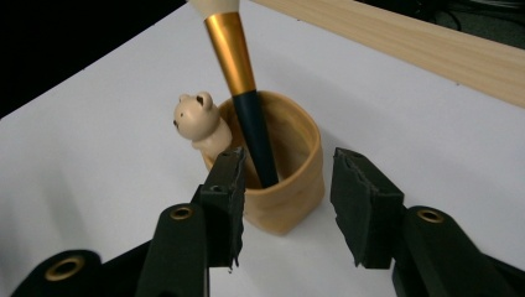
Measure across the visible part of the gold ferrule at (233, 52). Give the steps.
Actual size ≈ 1.8 cm
Edges: (218, 56), (247, 49)
Size in pixels = sqrt((247 - 218)^2 + (56 - 49)^2) = 30 px
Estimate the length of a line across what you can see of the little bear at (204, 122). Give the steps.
Actual size ≈ 2.4 cm
Edges: (183, 135), (219, 114)
Size in pixels = sqrt((219 - 183)^2 + (135 - 114)^2) = 42 px
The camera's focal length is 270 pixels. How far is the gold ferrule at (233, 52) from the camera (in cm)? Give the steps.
Depth = focal length * actual size / size in pixels = 270 * 1.8 / 30 = 16.2 cm
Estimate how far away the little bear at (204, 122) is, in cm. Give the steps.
Depth = focal length * actual size / size in pixels = 270 * 2.4 / 42 = 15.4 cm
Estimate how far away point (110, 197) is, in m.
0.257
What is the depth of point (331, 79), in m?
0.275
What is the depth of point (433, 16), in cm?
140.7
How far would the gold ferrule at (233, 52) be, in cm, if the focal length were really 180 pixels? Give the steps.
Depth = focal length * actual size / size in pixels = 180 * 1.8 / 30 = 10.8 cm
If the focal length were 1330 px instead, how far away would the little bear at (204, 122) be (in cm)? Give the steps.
Depth = focal length * actual size / size in pixels = 1330 * 2.4 / 42 = 76.0 cm
